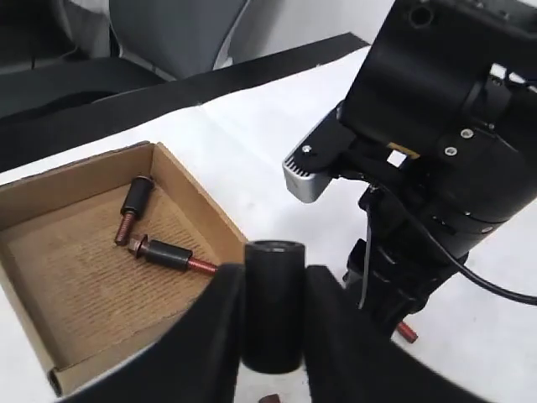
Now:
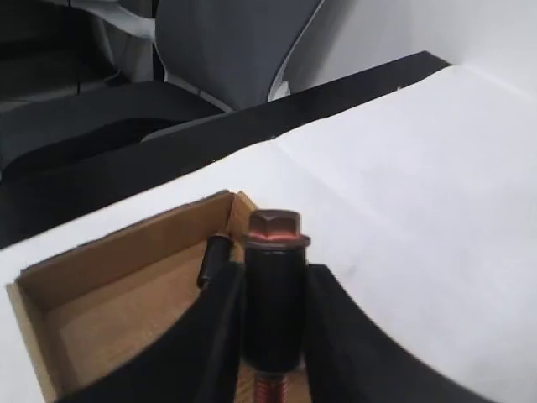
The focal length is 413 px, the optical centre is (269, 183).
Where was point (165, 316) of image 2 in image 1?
[95, 236]
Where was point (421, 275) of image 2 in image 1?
[307, 210]
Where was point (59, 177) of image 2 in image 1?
[8, 132]
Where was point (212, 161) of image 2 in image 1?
[144, 122]
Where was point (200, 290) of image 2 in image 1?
[124, 218]
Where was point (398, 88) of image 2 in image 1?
[318, 65]
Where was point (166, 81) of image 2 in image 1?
[121, 56]
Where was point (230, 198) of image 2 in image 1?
[151, 147]
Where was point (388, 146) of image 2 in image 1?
[300, 112]
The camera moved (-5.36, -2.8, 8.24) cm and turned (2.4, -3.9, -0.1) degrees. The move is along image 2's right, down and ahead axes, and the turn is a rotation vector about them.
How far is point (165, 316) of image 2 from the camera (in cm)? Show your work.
Match in image 1: (95, 236)
Lens distortion: small
Without the rotation = (95, 236) rotated by (-2.4, 3.9, 0.1) degrees = (126, 252)
Disparity in y = 252 - 316 = -64 px
Pixels from centre = 252 - 183 = 69 px
Depth = (focal length * move down - pixels from centre * move ahead) / disparity = (413 * (-2.8) - 69 * 8.24) / (-64) = (-1156.4 - 568.56) / (-64) = -1724.96 / (-64) = 27.0 cm
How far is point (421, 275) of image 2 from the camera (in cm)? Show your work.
Match in image 1: (307, 210)
Lens distortion: small
Without the rotation = (307, 210) rotated by (-2.4, 3.9, 0.1) degrees = (336, 228)
Disparity in x = 336 - 421 = -85 px
Pixels from centre = 336 - 269 = 67 px
Depth = (focal length * move right - pixels from centre * move ahead) / disparity = (413 * (-5.36) - 67 * 8.24) / (-85) = (-2213.68 - 552.08) / (-85) = -2765.76 / (-85) = 32.5 cm
